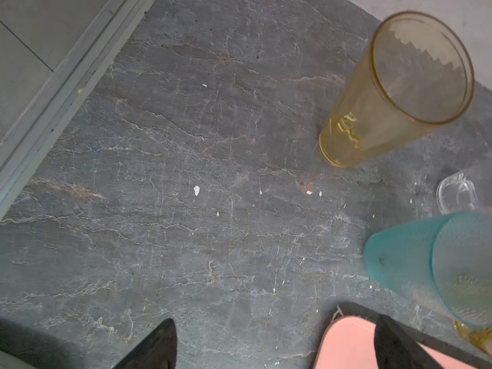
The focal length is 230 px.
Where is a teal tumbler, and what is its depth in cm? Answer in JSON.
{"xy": [442, 260], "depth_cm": 17.3}
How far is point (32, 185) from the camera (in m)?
0.23
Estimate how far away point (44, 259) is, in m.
0.23
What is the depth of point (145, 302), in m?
0.23
